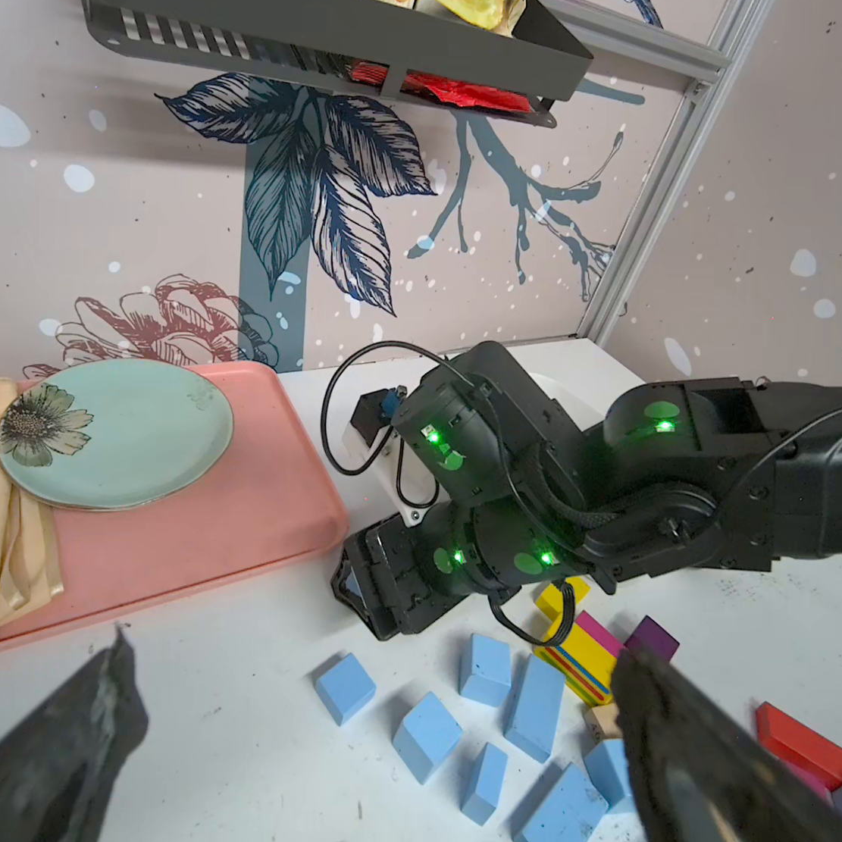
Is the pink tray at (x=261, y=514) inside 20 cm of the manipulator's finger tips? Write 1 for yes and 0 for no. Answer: 0
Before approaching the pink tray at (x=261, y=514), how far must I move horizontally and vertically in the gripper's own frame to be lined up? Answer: 9.8 cm to the left and 21.9 cm down
